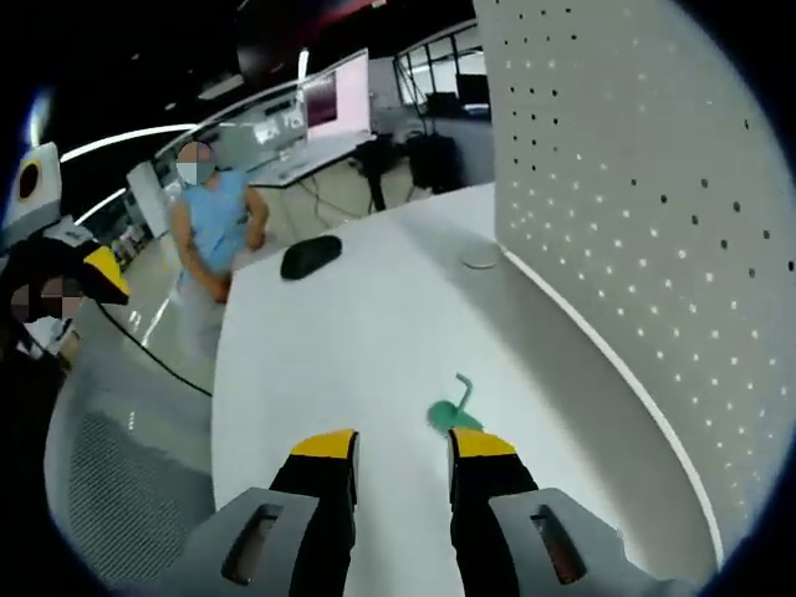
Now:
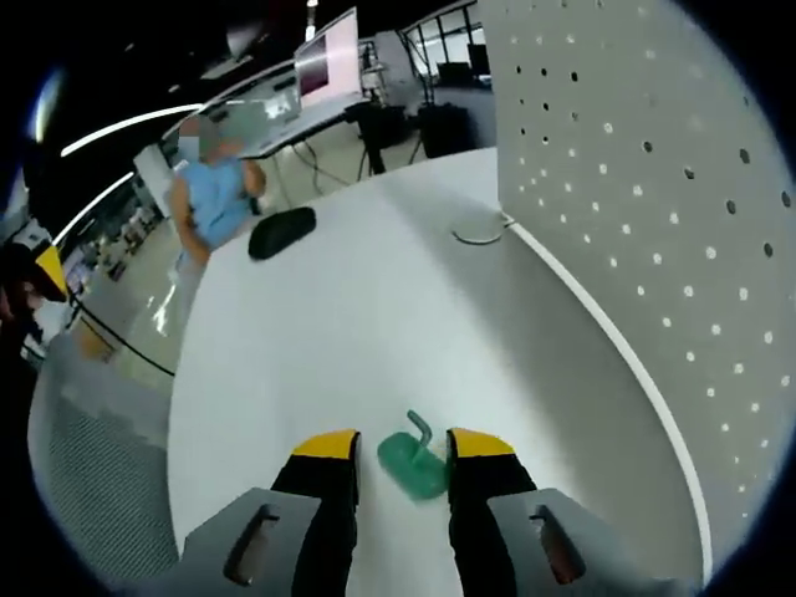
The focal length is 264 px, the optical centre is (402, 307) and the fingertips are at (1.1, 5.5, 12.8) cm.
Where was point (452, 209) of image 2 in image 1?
[457, 240]
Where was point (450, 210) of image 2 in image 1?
[456, 241]
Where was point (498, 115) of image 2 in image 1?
[496, 151]
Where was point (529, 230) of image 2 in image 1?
[520, 257]
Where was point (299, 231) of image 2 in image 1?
[327, 256]
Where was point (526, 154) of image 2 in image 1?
[519, 183]
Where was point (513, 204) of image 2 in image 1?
[506, 234]
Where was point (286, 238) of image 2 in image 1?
[316, 261]
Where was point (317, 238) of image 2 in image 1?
[345, 263]
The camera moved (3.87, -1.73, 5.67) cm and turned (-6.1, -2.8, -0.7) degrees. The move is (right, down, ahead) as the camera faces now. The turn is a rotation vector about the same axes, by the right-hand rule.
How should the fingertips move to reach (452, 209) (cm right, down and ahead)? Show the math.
Match in image 1: (457, 240)
Lens distortion: small
Corrected for the turn = (457, 240) rotated by (6.1, 2.8, 0.7) degrees = (474, 209)
Disparity in x = 474 - 452 = 22 px
Pixels from centre = 474 - 402 = 72 px
Depth = (focal length * move right - pixels from centre * move ahead) / disparity = (264 * 3.87 - 72 * 5.67) / 22 = (1021.68 - 408.24) / 22 = 613.44 / 22 = 27.9 cm
Right of the camera ~ 5.5 cm
Down from the camera ~ -11.0 cm
Offset = (right, down, depth) - fingertips = (5.5, -11.0, 27.9) - (1.1, 5.5, 12.8) = (4.4, -16.5, 15.1) cm
Between the fingers? no
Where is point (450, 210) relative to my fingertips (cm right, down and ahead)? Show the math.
Match in image 1: (456, 241)
Lens distortion: small
Corrected for the turn = (456, 241) rotated by (6.1, 2.8, 0.7) degrees = (473, 210)
Disparity in x = 473 - 450 = 23 px
Pixels from centre = 473 - 402 = 71 px
Depth = (focal length * move right - pixels from centre * move ahead) / disparity = (264 * 3.87 - 71 * 5.67) / 23 = (1021.68 - 402.57) / 23 = 619.11 / 23 = 26.9 cm
Right of the camera ~ 5.2 cm
Down from the camera ~ -10.5 cm
Offset = (right, down, depth) - fingertips = (5.2, -10.5, 26.9) - (1.1, 5.5, 12.8) = (4.1, -16.0, 14.1) cm
Between the fingers? no
